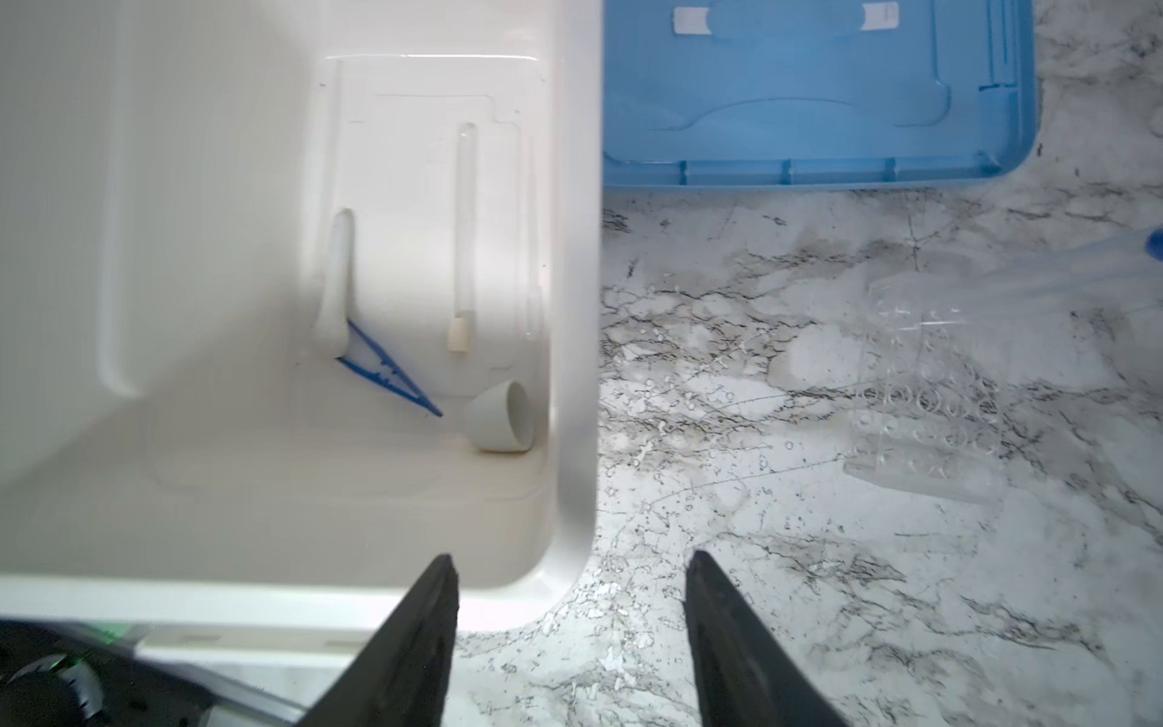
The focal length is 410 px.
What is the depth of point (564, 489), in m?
0.128
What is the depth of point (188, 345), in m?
0.223
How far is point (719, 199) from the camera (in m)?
0.304
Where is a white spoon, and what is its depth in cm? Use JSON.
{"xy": [337, 283], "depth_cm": 30.7}
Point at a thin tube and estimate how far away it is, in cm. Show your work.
Location: (465, 232)
Edges: (460, 352), (470, 123)
Apparent size = √((470 - 460)² + (352 - 123)²) = 229 px
Actual size ≈ 16.4 cm
Depth = focal length · actual size / apparent size = 410 · 16.4 / 229 = 29.4 cm
